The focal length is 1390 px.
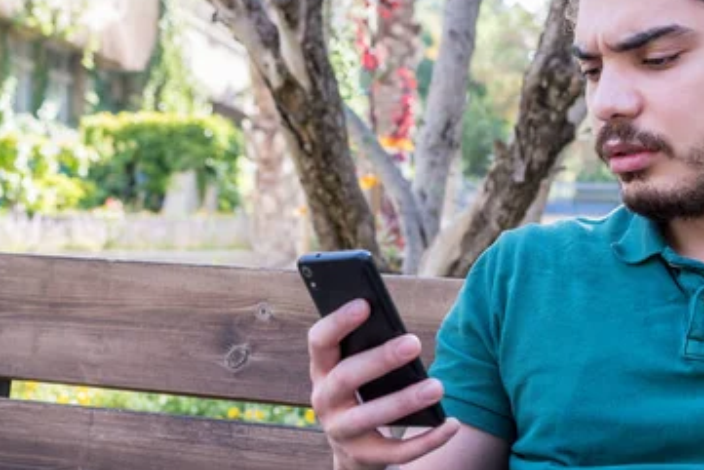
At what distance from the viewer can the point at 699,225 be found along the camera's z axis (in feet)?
6.85

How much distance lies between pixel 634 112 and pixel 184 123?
75.8ft

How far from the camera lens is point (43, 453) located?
297 cm

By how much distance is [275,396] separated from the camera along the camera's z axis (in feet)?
9.28

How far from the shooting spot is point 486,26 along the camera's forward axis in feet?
181

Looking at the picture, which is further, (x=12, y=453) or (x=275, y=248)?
(x=275, y=248)

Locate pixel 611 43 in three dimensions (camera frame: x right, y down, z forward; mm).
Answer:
(374, -276, 2004)

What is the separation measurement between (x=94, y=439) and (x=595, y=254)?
1.29 meters

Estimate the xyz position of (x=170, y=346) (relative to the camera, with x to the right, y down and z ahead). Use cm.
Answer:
(-38, 23, 292)

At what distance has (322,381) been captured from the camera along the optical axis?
1.61 m

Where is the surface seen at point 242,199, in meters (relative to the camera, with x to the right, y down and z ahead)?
(-2.09, -0.67, 26.67)

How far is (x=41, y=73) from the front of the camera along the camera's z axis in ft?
78.1

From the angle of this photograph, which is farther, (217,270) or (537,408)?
(217,270)

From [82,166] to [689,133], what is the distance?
67.5 feet

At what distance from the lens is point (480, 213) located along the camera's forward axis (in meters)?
3.63

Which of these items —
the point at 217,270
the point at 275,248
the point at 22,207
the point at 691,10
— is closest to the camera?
the point at 691,10

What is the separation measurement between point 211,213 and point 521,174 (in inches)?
858

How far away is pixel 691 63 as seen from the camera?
6.47 feet

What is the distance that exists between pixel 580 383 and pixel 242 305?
1.04 meters

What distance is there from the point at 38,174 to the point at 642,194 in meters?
19.0

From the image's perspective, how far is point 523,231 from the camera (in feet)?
7.25

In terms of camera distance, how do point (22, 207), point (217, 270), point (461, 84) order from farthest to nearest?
point (22, 207)
point (461, 84)
point (217, 270)
